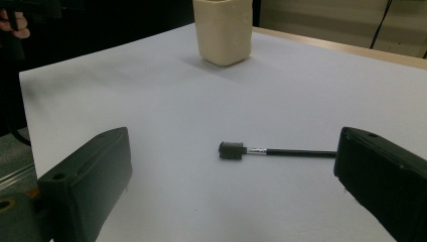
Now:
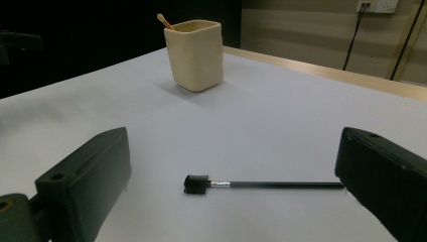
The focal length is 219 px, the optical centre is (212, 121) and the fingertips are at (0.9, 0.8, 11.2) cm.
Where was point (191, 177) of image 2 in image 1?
[226, 144]
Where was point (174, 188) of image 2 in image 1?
[209, 153]
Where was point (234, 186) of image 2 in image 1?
[269, 153]
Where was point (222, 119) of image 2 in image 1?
[251, 92]
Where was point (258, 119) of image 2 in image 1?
[289, 93]
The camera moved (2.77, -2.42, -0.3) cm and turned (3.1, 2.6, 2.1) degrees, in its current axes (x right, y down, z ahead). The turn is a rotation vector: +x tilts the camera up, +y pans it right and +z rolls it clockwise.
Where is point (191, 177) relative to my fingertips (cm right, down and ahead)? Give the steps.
In image 1: (226, 144)
Lens distortion: small
With the camera's turn undone = (226, 144) rotated by (-3.1, -2.6, -2.1) degrees = (217, 156)
Shift in x = 217 - 191 = 26 px
Pixels from centre = 217 - 212 = 5 px
Depth = (focal length * move right - pixels from centre * move ahead) / shift = (219 * 2.77 - 5 * (-0.3)) / 26 = (606.63 - (-1.5)) / 26 = 608.13 / 26 = 23.4 cm
Right of the camera = (x - centre x) * depth / focal length = (191 - 212) * 23.4 / 219 = -2.2 cm
Down from the camera = (y - centre y) * depth / focal length = (177 - 121) * 23.4 / 219 = 6.0 cm
Offset = (right, down, depth) - fingertips = (-2.2, 6.0, 23.4) - (0.9, 0.8, 11.2) = (-3.1, 5.2, 12.2) cm
Between the fingers? no
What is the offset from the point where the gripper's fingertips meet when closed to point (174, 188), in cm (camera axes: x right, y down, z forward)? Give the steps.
In image 1: (209, 153)
Lens distortion: small
With the camera's turn undone = (209, 153) rotated by (-3.1, -2.6, -2.1) degrees = (200, 166)
Shift in x = 200 - 174 = 26 px
Pixels from centre = 200 - 212 = -12 px
Depth = (focal length * move right - pixels from centre * move ahead) / shift = (219 * 2.77 - (-12) * (-0.3)) / 26 = (606.63 - 3.6) / 26 = 603.03 / 26 = 23.2 cm
Right of the camera = (x - centre x) * depth / focal length = (174 - 212) * 23.2 / 219 = -4.0 cm
Down from the camera = (y - centre y) * depth / focal length = (188 - 121) * 23.2 / 219 = 7.1 cm
Offset = (right, down, depth) - fingertips = (-4.0, 7.1, 23.2) - (0.9, 0.8, 11.2) = (-4.9, 6.3, 12.0) cm
Between the fingers? no
